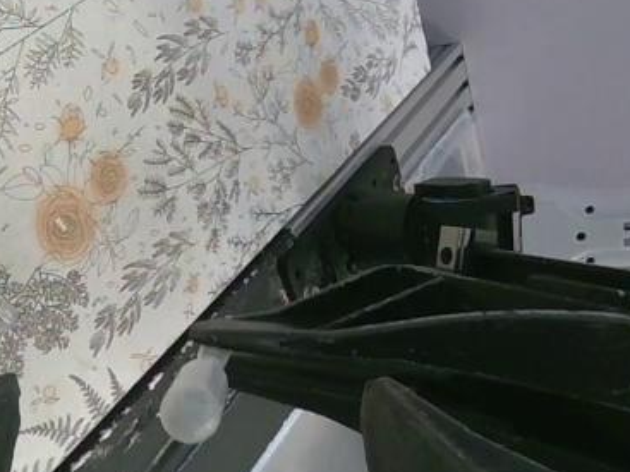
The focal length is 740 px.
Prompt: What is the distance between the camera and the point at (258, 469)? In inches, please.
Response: approximately 20.9 inches

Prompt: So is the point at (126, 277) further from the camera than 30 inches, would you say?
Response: no

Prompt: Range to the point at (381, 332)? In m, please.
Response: approximately 0.204 meters

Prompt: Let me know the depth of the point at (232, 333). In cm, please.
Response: approximately 21.1 centimeters

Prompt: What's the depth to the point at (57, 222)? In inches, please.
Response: approximately 15.1 inches

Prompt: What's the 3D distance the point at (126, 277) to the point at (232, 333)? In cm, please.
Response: approximately 23.2 centimeters

